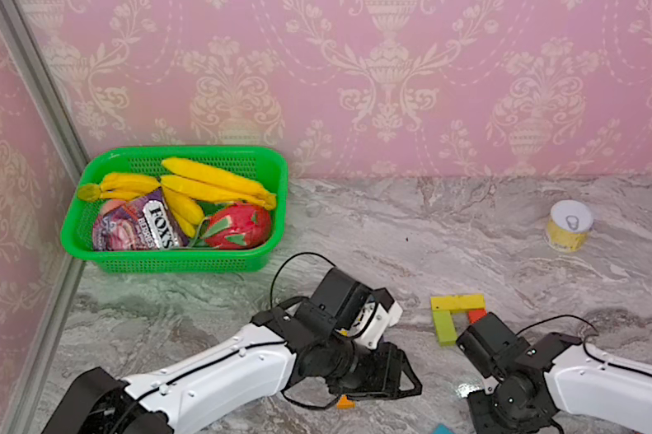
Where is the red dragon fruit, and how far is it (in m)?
(234, 226), 1.048 m
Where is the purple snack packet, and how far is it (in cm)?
(147, 224), 107.4 cm
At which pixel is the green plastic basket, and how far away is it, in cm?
(79, 227), 107.2 cm
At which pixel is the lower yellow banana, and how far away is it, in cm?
(187, 216), 111.3 cm
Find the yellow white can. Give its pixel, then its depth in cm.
(569, 220), 109.9 cm
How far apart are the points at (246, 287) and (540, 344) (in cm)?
55.6
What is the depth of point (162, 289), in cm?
107.5
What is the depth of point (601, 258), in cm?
112.1
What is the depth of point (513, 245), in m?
1.139
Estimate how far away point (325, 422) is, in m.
0.923
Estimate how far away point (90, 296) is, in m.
1.075
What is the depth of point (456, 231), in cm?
115.7
